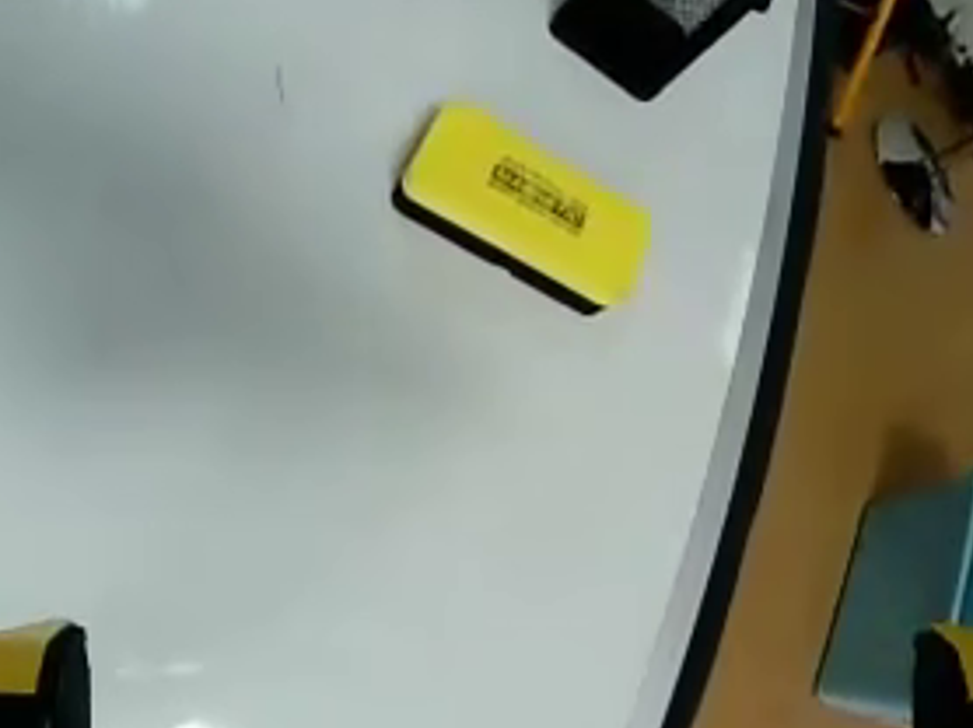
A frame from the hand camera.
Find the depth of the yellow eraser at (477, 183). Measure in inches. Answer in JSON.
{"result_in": 11.9}

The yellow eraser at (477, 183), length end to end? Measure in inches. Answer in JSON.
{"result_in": 4.3}

